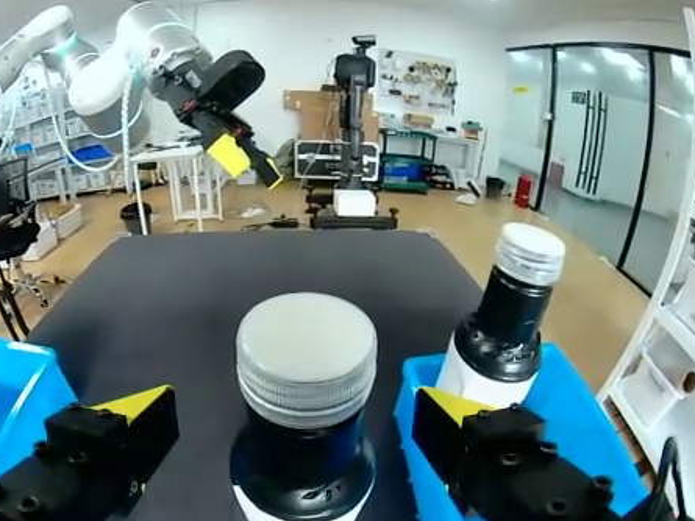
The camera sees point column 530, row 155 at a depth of 384.4 centimetres.
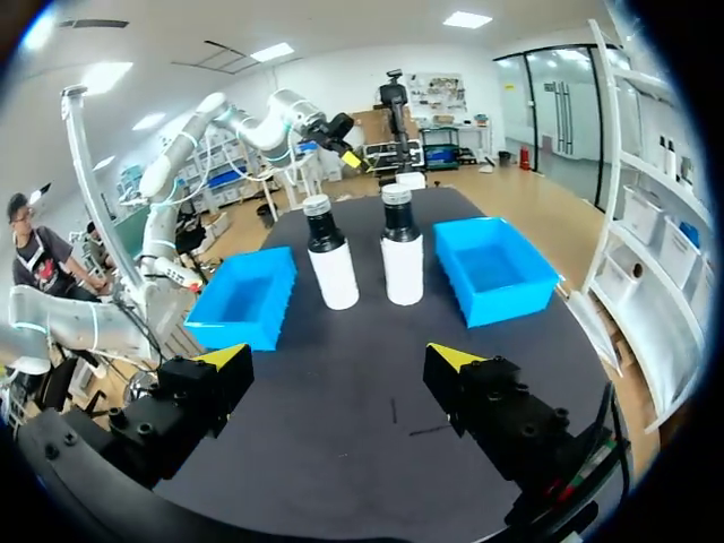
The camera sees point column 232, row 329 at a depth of 33.3 centimetres.
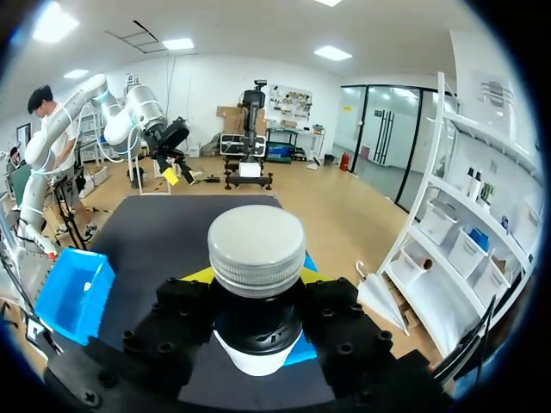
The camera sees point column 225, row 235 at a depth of 7.4 centimetres.
